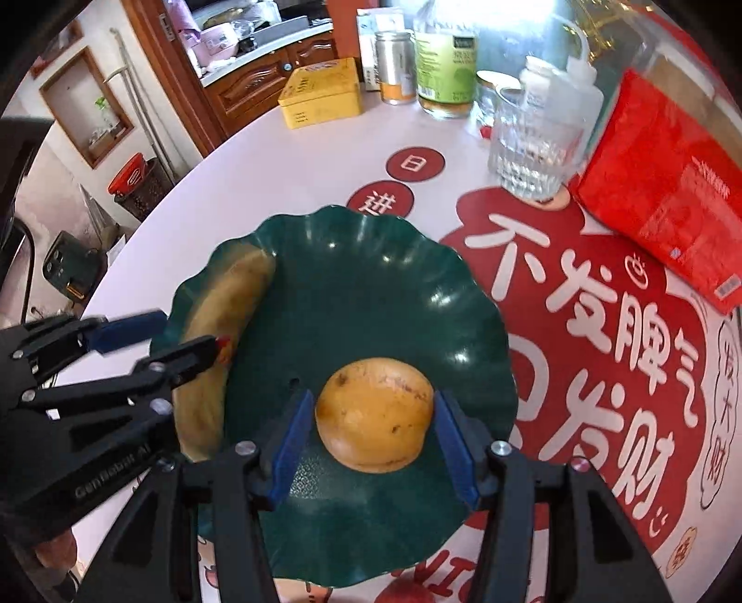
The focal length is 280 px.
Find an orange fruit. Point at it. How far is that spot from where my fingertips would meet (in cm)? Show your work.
Where the fingertips would meet: pixel (374, 397), depth: about 12.9 cm
Orange fruit: pixel (376, 413), depth: about 10.4 cm
Forward = object depth - fingertip depth = 10.4 - 12.9 = -2.5 cm
Right of the fingertips: about 0.0 cm
Down from the fingertips: about -0.1 cm
Straight-line distance = sqrt(forward^2 + right^2 + down^2) = sqrt((-2.5)^2 + 0.0^2 + (-0.1)^2) = 2.5 cm
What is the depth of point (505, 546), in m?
0.040
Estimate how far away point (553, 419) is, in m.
0.144
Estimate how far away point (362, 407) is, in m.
0.104
